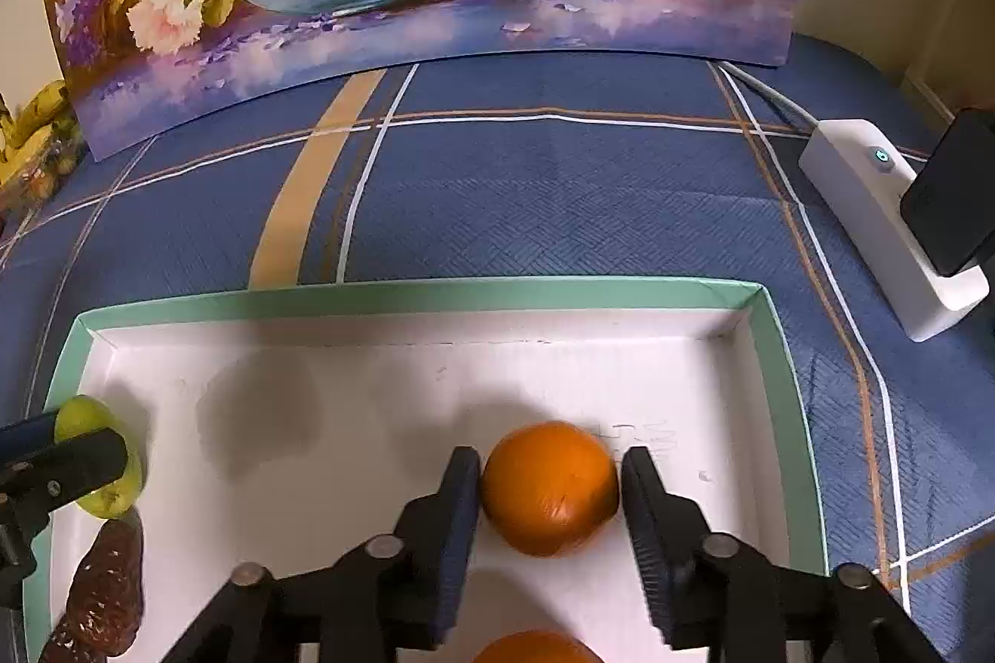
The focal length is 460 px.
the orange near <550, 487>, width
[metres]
0.033 metres
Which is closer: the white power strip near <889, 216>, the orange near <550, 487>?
the orange
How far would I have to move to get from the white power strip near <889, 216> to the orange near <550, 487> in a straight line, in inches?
7.1 inches
